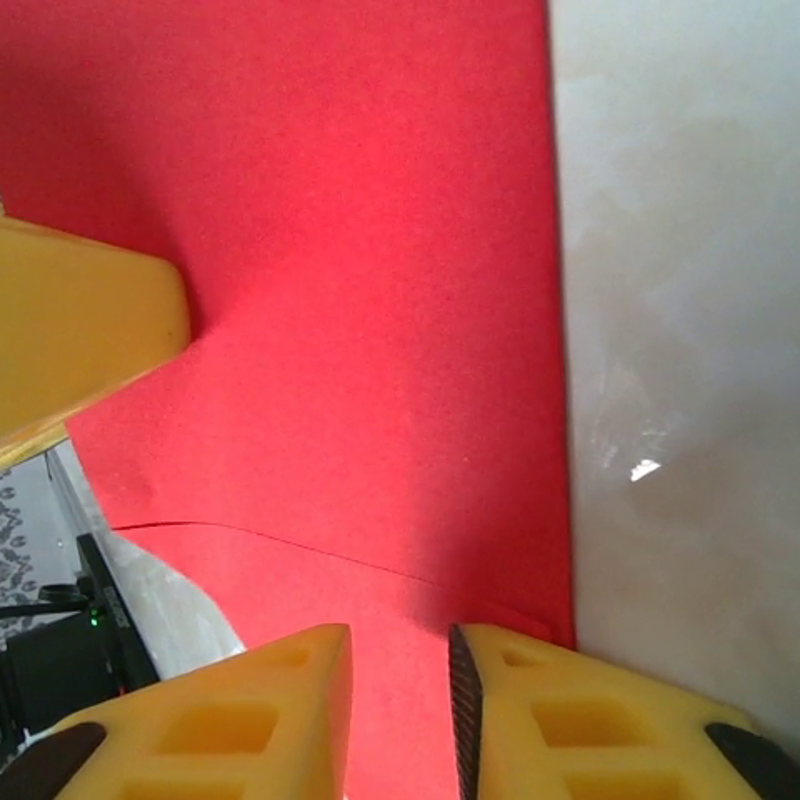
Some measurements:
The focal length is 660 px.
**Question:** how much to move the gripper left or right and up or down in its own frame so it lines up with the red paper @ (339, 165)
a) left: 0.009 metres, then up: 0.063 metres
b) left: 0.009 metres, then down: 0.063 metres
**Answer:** a

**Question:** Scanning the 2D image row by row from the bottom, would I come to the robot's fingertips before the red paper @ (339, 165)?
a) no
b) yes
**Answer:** b

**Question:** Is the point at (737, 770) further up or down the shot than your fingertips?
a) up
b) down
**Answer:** b

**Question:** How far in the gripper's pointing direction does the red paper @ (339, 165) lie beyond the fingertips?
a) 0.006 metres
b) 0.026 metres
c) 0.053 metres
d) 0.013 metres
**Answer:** b

